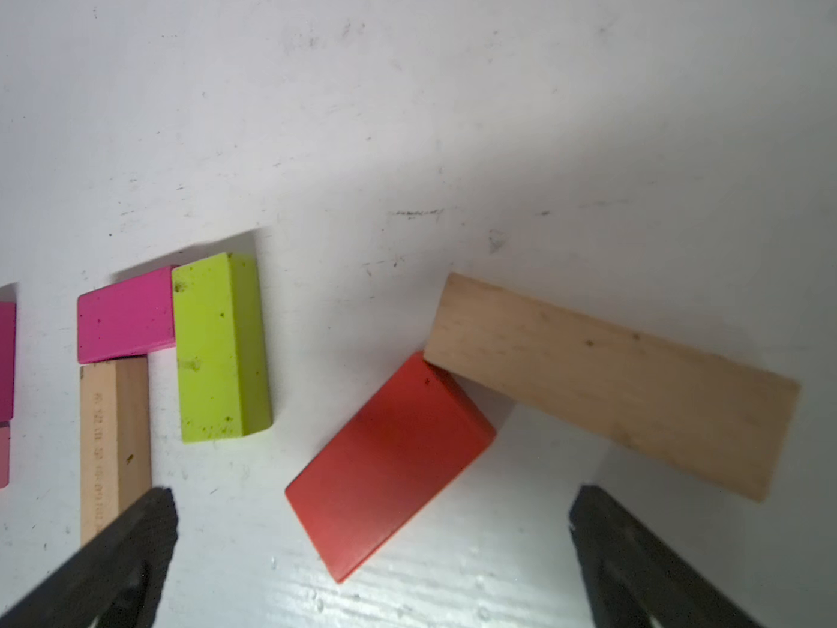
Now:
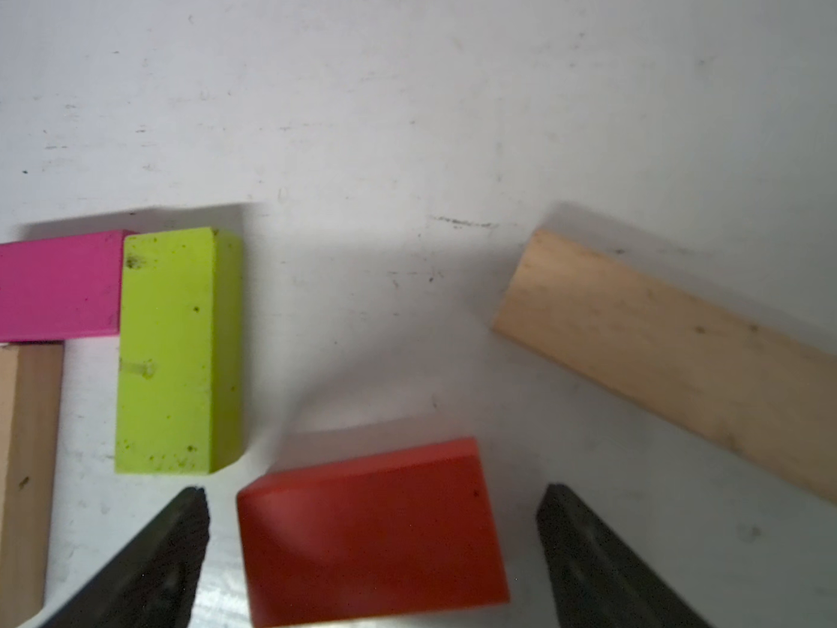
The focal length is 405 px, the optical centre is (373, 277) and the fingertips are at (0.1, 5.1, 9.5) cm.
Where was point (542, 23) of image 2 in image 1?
[462, 31]
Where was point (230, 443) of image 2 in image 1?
[258, 414]
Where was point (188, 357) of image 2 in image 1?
[221, 351]
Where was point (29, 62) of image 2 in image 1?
[104, 153]
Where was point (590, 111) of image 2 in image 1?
[509, 97]
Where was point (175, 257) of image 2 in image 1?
[205, 279]
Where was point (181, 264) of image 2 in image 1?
[209, 283]
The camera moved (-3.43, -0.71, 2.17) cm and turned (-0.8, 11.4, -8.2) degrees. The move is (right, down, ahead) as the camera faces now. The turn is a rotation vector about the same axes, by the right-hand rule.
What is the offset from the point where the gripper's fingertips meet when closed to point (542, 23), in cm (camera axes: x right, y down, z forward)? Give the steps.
In image 1: (462, 31)
Lens distortion: small
Corrected for the turn = (462, 31) rotated by (0.8, -11.4, 8.2) degrees = (414, 40)
Disparity in x = 414 − 542 = -128 px
Pixels from centre = 414 − 373 = 41 px
Depth = (focal length × move right − pixels from centre × move ahead) ÷ disparity = (405 × (-3.43) − 41 × 2.17) ÷ (-128) = (-1389.15 − 88.97) ÷ (-128) = -1478.12 ÷ (-128) = 11.5 cm
Right of the camera ≈ 4.8 cm
Down from the camera ≈ -6.7 cm
Offset = (right, down, depth) − fingertips = (4.8, -6.7, 11.5) − (0.1, 5.1, 9.5) = (4.7, -11.8, 2.0) cm
Between the fingers? no
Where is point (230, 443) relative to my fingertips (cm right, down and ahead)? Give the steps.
In image 1: (258, 414)
Lens distortion: small
Corrected for the turn = (258, 414) rotated by (0.8, -11.4, 8.2) degrees = (145, 394)
Disparity in x = 145 − 230 = -85 px
Pixels from centre = 145 − 373 = -228 px
Depth = (focal length × move right − pixels from centre × move ahead) ÷ disparity = (405 × (-3.43) − (-228) × 2.17) ÷ (-85) = (-1389.15 − (-494.76)) ÷ (-85) = -894.39 ÷ (-85) = 10.5 cm
Right of the camera ≈ -3.7 cm
Down from the camera ≈ 4.0 cm
Offset = (right, down, depth) − fingertips = (-3.7, 4.0, 10.5) − (0.1, 5.1, 9.5) = (-3.8, -1.1, 1.0) cm
Between the fingers? maybe
